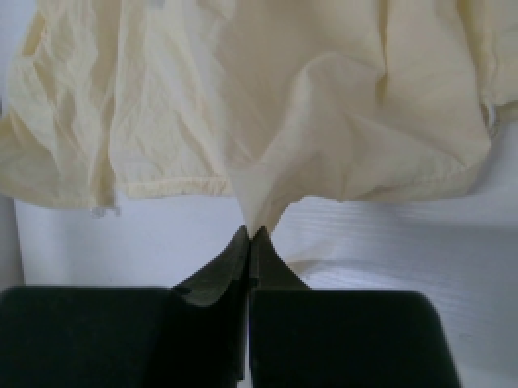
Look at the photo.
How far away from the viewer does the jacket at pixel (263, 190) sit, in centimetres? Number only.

15.6

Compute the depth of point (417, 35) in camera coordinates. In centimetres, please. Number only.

16.4

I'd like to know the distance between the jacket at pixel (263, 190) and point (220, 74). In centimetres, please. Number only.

7.9

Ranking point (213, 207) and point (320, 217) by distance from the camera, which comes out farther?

point (213, 207)

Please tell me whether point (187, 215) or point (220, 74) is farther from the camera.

point (187, 215)

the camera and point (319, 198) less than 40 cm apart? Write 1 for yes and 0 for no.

1

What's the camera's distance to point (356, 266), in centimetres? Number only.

20.5

